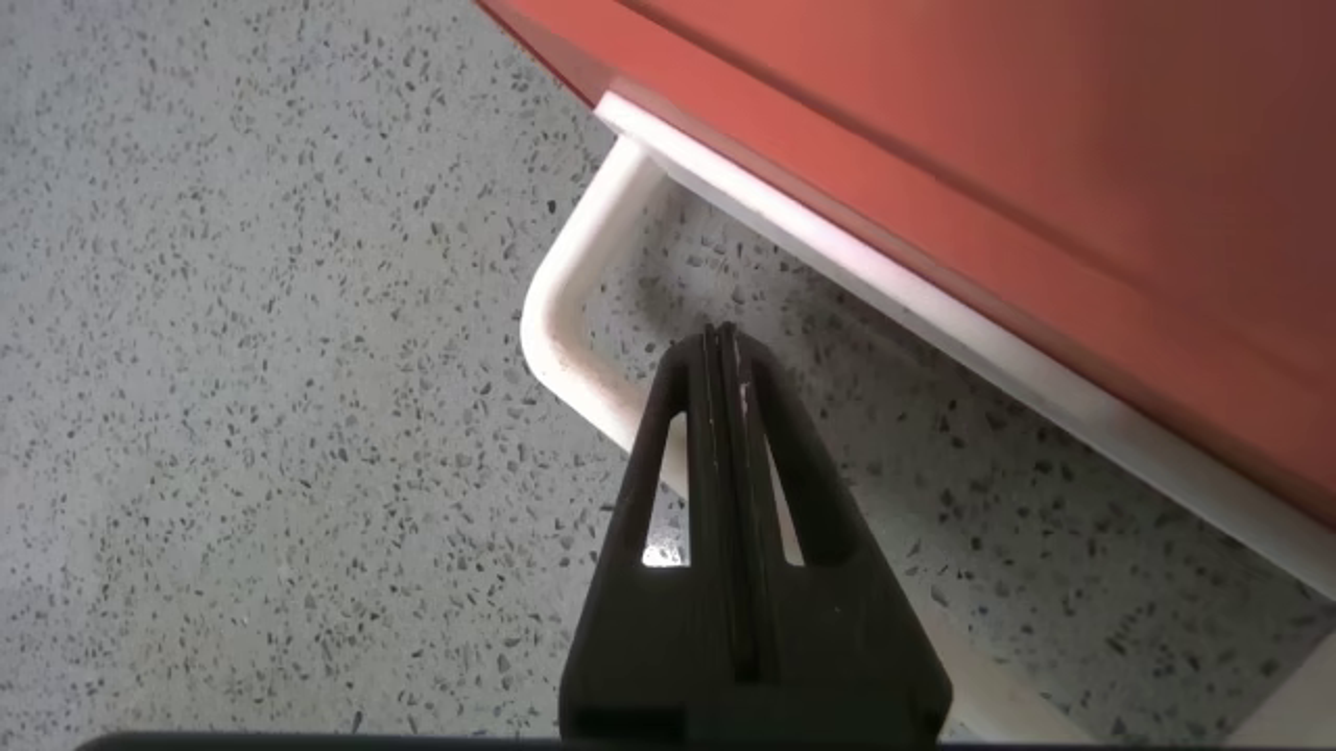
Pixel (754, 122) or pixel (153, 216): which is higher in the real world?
pixel (754, 122)
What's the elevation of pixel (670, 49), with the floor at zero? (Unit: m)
about 0.079 metres
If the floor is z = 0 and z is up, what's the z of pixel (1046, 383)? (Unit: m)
about 0.062 metres
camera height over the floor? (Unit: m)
about 0.163 metres
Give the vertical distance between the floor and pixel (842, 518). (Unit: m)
about 0.072 metres
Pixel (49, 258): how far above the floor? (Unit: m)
about 0.000 metres
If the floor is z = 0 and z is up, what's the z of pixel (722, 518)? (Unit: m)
about 0.077 metres
